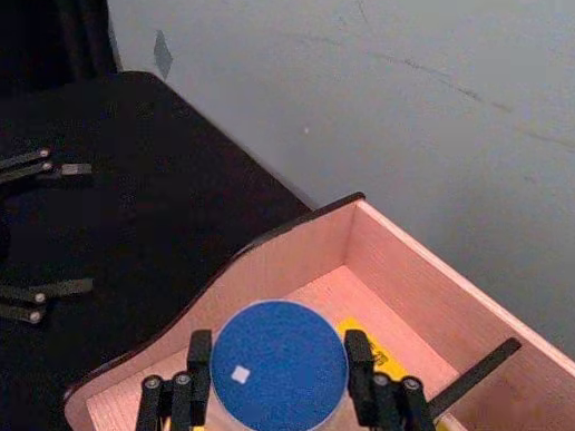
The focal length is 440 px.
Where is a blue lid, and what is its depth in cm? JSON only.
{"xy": [279, 363], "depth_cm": 15.2}
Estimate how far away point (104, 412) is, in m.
0.215
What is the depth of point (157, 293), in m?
0.379
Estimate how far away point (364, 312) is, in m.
0.262
